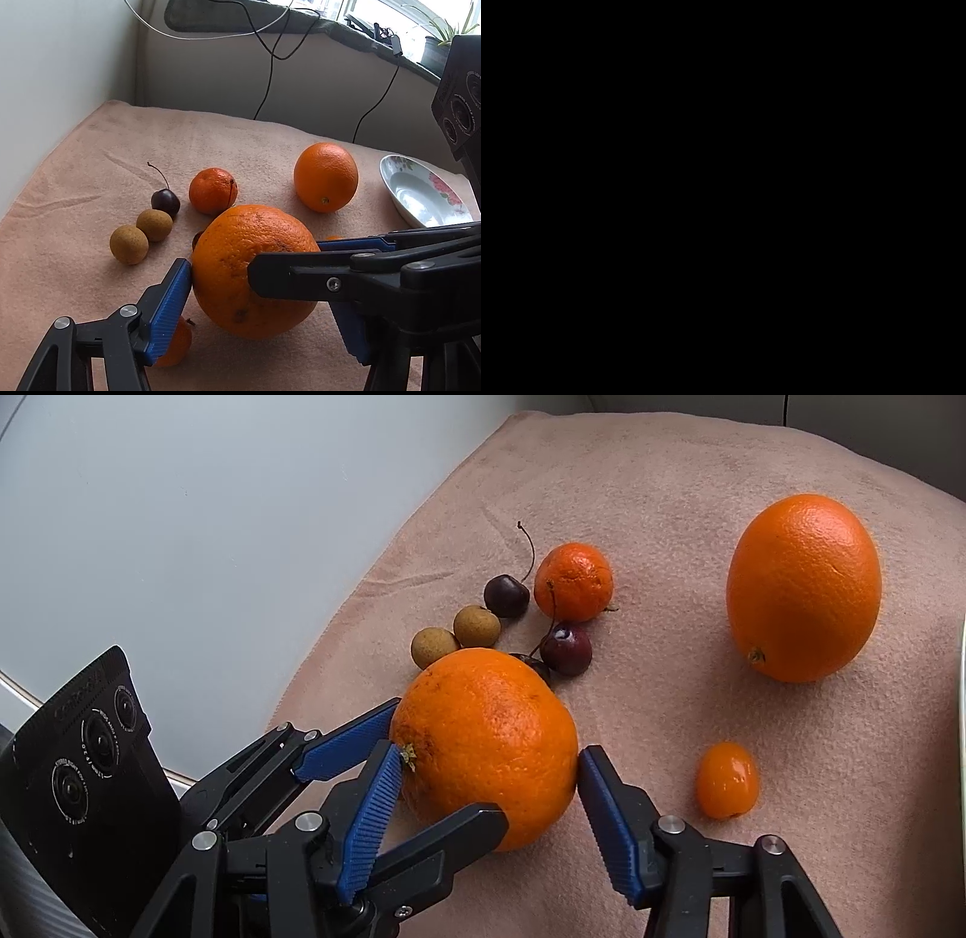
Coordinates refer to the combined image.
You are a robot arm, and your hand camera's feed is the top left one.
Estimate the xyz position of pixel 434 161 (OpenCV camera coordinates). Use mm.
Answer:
(601, -108, 579)

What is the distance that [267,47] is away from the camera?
0.399 meters

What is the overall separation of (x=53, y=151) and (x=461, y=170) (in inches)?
42.77

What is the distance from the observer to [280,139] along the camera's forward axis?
32.2 centimetres

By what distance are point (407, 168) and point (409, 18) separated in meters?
1.299

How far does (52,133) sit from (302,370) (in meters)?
0.317

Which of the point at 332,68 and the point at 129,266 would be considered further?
the point at 332,68

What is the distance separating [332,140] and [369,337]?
1.185ft

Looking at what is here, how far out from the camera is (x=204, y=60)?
416 millimetres

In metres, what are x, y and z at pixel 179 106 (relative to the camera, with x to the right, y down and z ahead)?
(-0.129, -0.185, 0.479)

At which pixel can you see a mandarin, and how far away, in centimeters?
[214, 190], 19.2 centimeters

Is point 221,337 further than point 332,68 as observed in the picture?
No

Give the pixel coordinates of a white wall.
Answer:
[23, 74]

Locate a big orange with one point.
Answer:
(224,271)

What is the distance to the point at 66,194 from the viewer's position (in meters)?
0.186

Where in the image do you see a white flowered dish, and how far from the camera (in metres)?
(417, 192), 0.298 metres

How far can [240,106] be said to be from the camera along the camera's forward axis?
0.476 m

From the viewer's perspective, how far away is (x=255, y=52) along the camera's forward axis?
0.404m

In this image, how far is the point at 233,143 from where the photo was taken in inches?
11.84

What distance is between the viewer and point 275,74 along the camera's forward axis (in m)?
0.433
